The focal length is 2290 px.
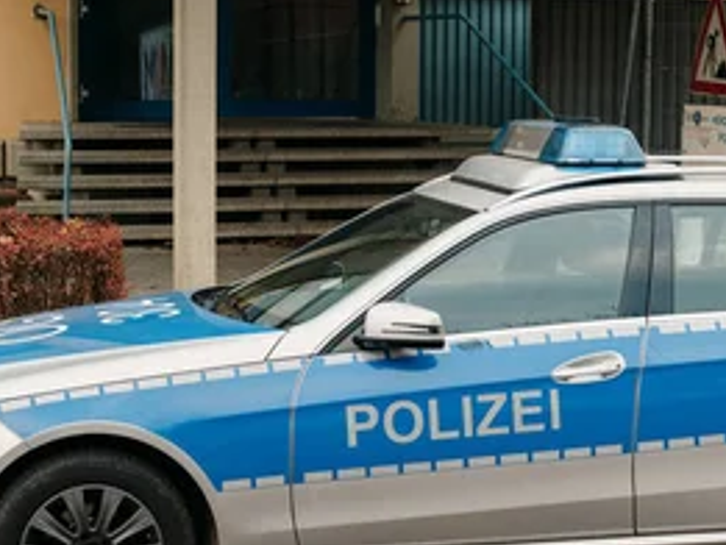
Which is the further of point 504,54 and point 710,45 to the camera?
point 504,54

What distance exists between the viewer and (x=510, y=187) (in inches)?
319

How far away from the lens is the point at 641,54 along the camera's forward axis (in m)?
16.0

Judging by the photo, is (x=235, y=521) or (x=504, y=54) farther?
(x=504, y=54)

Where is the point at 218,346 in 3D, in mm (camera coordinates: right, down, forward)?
(-473, 241, 7574)

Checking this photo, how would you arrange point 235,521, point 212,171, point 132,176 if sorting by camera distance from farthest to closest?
point 132,176 > point 212,171 > point 235,521

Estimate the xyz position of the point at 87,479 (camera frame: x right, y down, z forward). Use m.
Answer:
(-0.87, 0.66, 7.34)

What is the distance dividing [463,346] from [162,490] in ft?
3.61

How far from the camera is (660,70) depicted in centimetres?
1572

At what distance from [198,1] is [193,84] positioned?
45 cm

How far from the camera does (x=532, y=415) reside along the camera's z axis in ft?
25.0

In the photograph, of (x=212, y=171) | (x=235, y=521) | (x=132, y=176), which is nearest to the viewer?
(x=235, y=521)

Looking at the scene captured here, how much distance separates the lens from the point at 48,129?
55.7 ft

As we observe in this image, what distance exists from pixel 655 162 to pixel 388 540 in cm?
185

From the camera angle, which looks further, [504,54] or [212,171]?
[504,54]

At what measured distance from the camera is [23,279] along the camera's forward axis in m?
10.9

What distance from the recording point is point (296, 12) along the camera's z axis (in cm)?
1915

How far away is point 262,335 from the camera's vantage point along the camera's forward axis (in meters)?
7.65

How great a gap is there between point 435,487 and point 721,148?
619 centimetres

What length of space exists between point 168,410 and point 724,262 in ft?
6.69

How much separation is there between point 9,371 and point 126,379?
39 cm

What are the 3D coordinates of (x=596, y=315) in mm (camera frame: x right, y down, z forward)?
(797, 147, 7804)

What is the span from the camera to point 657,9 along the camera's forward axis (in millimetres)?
15772
